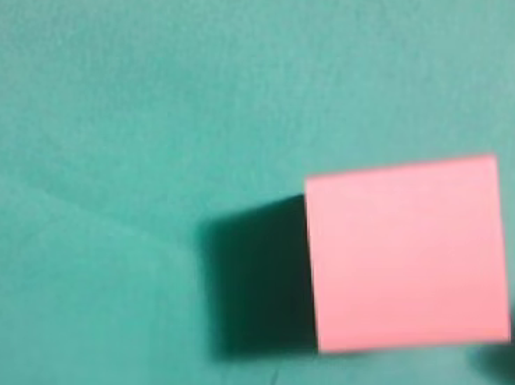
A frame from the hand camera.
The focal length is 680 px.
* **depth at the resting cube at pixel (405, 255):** 11.3 centimeters.
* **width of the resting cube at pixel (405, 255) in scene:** 3.0 centimeters.
